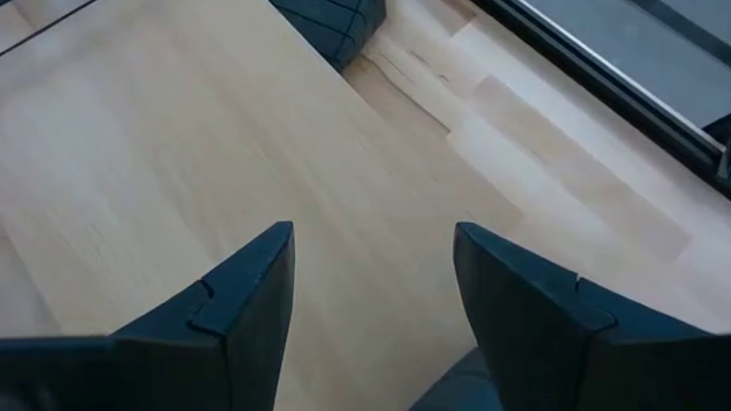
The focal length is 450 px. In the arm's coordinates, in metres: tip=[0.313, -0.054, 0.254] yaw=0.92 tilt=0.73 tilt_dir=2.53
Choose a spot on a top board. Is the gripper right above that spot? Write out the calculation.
Top board: pixel (373, 290)
Going straight down, the gripper lands at: (375, 287)
Offset right in the image ≈ -0.001 m
Offset up in the image ≈ -0.002 m
Image right, in the arm's axes = (cos(yaw), sin(yaw)) = (cos(0.92), sin(0.92)) = (0.606, 0.796)
Image up, in the arm's axes = (-sin(yaw), cos(yaw)) = (-0.796, 0.606)
Move = offset right × image right + offset up × image up = -0.001 × (0.606, 0.796) + (-0.002) × (-0.796, 0.606) = (0.001, -0.002) m
Goal = tip + move = (0.313, -0.054) + (0.001, -0.002) = (0.314, -0.056) m
Length of the move = √(0.001² + (-0.002)²) = 0.002 m
Lined up (within 0.02 m)? 0.002 < 0.02, so yes
